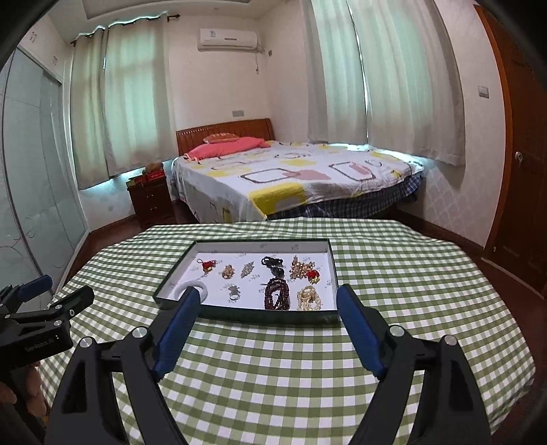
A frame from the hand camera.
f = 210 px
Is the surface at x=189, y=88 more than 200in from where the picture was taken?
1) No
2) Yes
1)
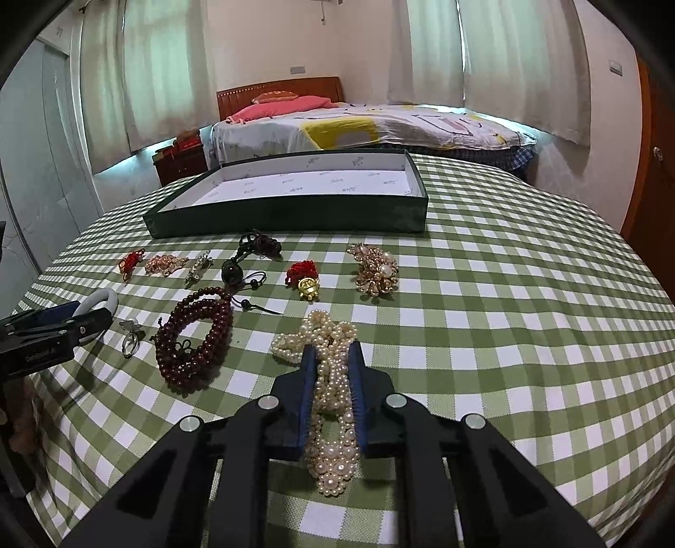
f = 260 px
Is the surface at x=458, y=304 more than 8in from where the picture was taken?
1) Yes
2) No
2)
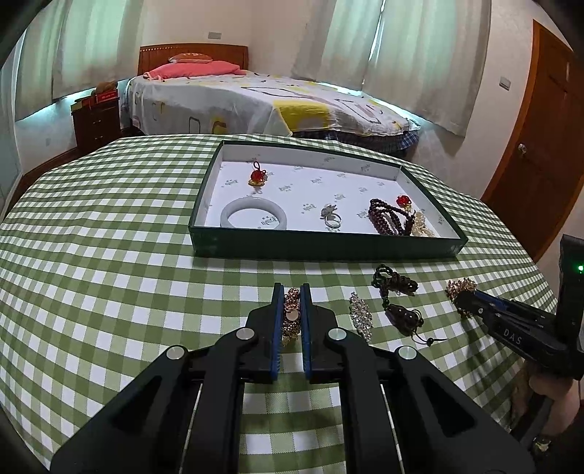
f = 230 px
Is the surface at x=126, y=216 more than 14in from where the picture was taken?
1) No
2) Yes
1)
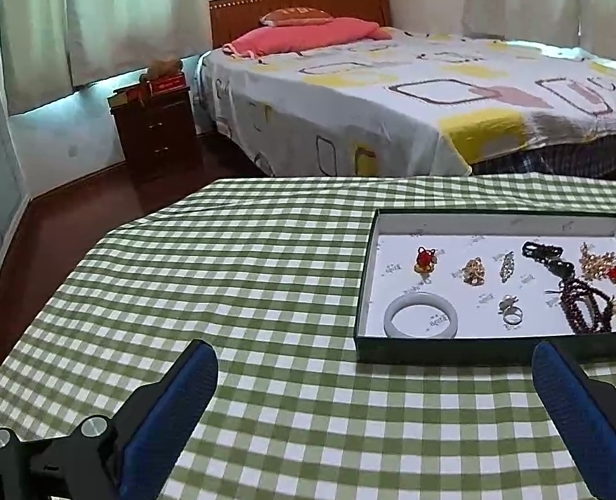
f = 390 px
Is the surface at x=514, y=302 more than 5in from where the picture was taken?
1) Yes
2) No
1)
